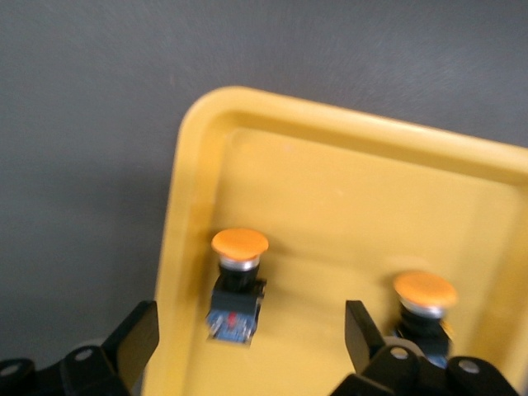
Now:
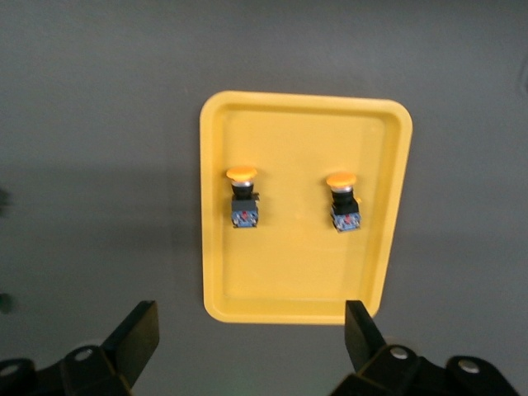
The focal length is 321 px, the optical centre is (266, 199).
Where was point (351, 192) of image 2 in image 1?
[440, 319]
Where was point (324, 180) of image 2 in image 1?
[390, 280]
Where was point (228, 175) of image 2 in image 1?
[216, 244]
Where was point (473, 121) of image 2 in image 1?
out of view
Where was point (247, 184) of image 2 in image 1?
[247, 266]
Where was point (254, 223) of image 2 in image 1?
[247, 338]
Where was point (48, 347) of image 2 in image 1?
out of view
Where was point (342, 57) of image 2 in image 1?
[464, 63]
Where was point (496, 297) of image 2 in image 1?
out of view
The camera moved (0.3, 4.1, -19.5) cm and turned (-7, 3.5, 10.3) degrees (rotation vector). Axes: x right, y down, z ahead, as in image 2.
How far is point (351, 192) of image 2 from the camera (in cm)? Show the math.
Same point in image 1: (440, 319)
Lens distortion: small
Without the rotation = (440, 319) rotated by (7, -3.5, -10.3) degrees = (425, 244)
Disparity in x = 425 - 351 = 74 px
Pixels from centre = 425 - 266 = 159 px
Depth = (focal length · move right - pixels from centre · move ahead) / disparity = (321 · 0.3 - 159 · (-19.5)) / 74 = (96.3 - (-3100.5)) / 74 = 3196.8 / 74 = 43.2 cm
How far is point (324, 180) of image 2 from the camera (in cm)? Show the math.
Same point in image 1: (390, 280)
Lens distortion: small
Without the rotation = (390, 280) rotated by (7, -3.5, -10.3) degrees = (374, 218)
Disparity in x = 374 - 324 = 50 px
Pixels from centre = 374 - 266 = 108 px
Depth = (focal length · move right - pixels from centre · move ahead) / disparity = (321 · 0.3 - 108 · (-19.5)) / 50 = (96.3 - (-2106)) / 50 = 2202.3 / 50 = 44.0 cm
